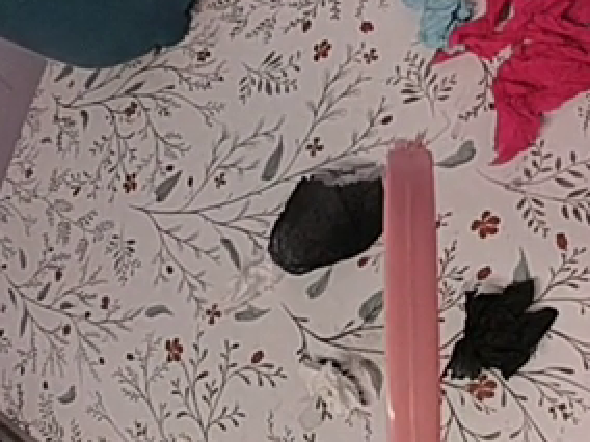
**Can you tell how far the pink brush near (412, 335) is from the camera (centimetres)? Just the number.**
13.3

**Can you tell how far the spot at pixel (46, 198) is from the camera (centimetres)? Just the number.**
68.8

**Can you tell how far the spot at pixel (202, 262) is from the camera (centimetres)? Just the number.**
53.3

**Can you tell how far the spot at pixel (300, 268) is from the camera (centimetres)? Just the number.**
45.8

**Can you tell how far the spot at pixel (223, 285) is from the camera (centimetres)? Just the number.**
51.4

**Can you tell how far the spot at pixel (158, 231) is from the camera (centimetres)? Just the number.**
57.2

